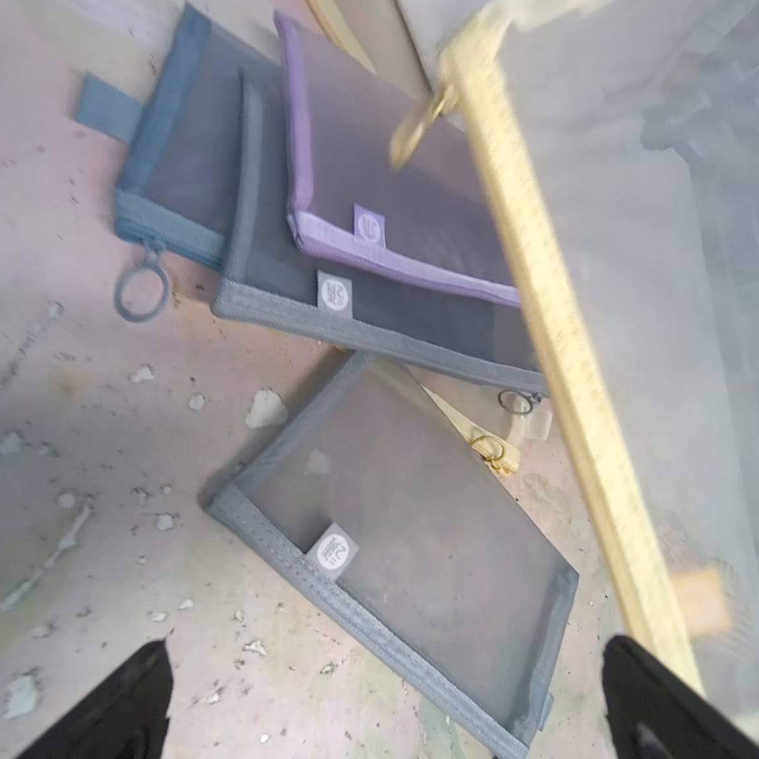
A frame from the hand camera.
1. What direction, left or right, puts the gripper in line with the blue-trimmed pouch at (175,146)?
left
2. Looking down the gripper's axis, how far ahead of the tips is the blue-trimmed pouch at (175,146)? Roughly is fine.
~17 cm
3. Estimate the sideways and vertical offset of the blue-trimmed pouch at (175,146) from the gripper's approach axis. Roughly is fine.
left 10 cm, up 9 cm
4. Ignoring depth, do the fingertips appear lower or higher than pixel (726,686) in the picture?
higher
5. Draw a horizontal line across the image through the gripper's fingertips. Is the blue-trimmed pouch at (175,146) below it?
no
